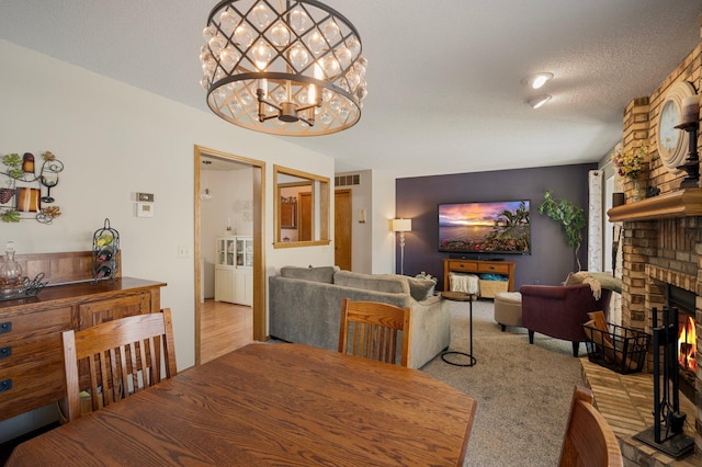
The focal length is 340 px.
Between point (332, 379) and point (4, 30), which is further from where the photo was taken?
point (4, 30)

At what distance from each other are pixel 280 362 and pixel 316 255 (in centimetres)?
341

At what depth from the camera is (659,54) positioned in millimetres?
2145

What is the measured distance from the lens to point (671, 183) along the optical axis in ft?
7.31

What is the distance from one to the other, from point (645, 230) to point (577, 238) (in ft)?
11.0

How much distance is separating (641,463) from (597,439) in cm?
161

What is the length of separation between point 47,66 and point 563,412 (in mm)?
4229

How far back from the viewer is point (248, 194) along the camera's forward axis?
5941 millimetres

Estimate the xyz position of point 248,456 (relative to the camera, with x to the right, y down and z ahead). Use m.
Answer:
(-0.26, 0.57, 0.87)

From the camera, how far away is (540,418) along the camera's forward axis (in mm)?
2334

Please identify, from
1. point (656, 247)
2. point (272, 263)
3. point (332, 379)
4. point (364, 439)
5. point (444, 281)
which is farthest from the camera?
point (444, 281)

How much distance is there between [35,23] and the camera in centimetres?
187

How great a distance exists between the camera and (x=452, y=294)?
3.32 metres

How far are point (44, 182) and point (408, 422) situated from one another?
2.61 m

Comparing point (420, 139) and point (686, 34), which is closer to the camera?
point (686, 34)

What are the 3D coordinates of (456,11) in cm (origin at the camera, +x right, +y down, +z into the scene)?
(54, -113, 173)

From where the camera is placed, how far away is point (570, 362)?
3.31 metres

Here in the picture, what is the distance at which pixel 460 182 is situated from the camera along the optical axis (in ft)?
21.7

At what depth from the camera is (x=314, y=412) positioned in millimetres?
1069

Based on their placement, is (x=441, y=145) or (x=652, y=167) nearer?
(x=652, y=167)

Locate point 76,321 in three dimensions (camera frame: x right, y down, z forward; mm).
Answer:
(-1547, 497, 1911)

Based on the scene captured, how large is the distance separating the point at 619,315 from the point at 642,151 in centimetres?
208

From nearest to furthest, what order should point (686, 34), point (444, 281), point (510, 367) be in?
point (686, 34) → point (510, 367) → point (444, 281)
